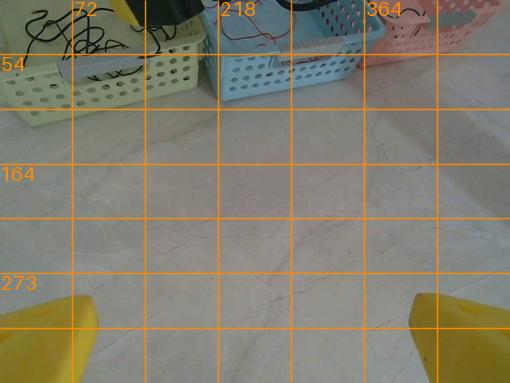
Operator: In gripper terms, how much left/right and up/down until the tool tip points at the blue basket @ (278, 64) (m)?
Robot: The offset is 0.031 m to the right and 0.048 m up.
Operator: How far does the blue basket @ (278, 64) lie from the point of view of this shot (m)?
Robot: Roughly 0.347 m from the viewpoint.
